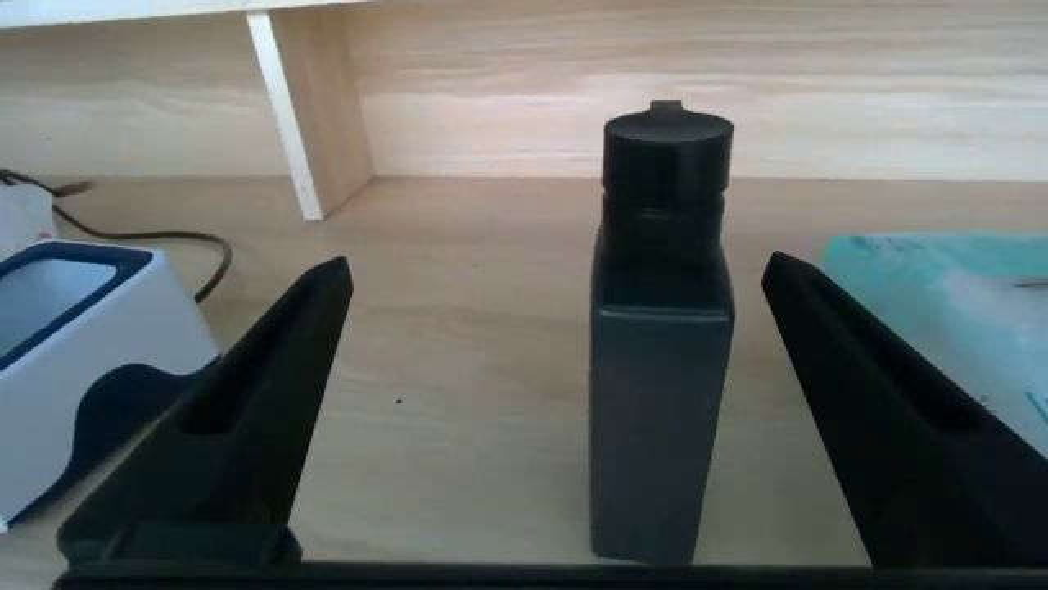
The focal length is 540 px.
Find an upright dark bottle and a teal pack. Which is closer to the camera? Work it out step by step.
Upright dark bottle: pixel (659, 377), depth ≈ 13.1 cm
Teal pack: pixel (950, 279), depth ≈ 19.5 cm
Compare the depths: 13.1 < 19.5
Closer: upright dark bottle
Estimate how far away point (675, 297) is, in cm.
12.3
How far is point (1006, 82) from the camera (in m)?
0.373
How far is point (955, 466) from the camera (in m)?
0.070
